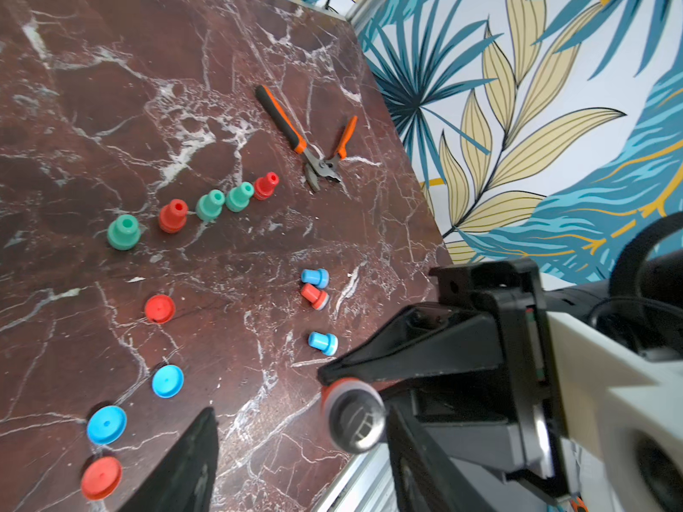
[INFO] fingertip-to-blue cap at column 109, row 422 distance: 23 cm
